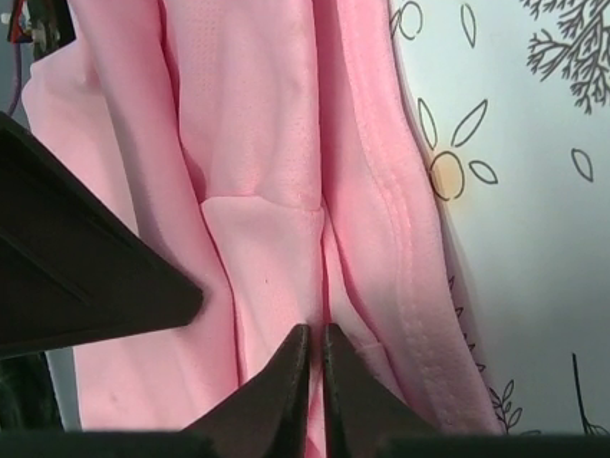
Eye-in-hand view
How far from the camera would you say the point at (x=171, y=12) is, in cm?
17.9cm.
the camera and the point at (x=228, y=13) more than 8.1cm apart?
Yes.
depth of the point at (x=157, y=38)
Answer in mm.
194mm.
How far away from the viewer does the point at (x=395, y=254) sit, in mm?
122mm.
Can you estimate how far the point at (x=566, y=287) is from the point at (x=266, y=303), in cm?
9.0cm.
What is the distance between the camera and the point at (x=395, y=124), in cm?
11.7cm.
